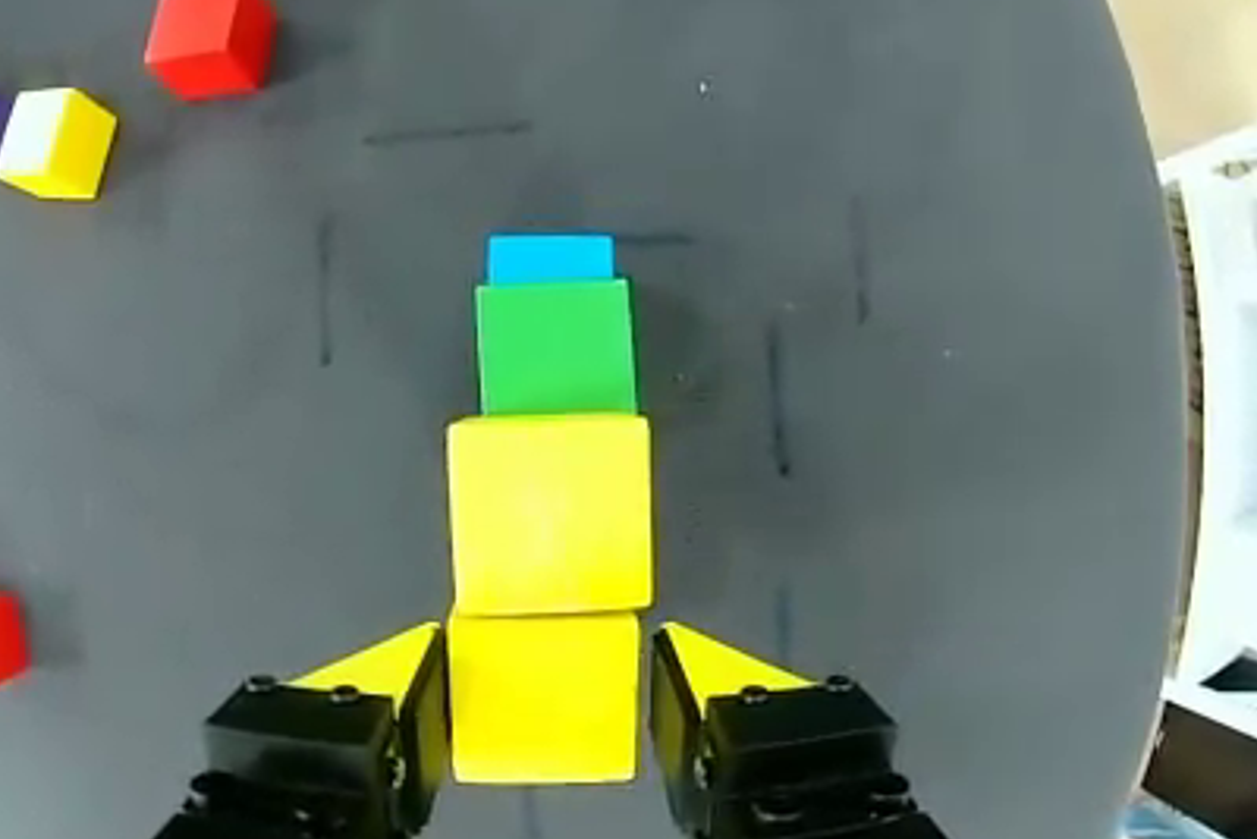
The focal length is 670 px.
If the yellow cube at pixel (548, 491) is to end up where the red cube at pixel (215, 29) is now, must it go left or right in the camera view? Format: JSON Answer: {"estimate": "left"}
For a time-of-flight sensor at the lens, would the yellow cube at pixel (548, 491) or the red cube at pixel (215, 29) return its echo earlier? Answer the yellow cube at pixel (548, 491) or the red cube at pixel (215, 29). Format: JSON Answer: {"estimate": "the yellow cube"}
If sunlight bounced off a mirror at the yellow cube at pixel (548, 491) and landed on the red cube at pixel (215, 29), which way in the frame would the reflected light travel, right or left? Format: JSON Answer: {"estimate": "left"}
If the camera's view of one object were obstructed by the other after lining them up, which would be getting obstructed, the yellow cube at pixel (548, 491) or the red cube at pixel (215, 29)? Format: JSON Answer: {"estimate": "the red cube"}
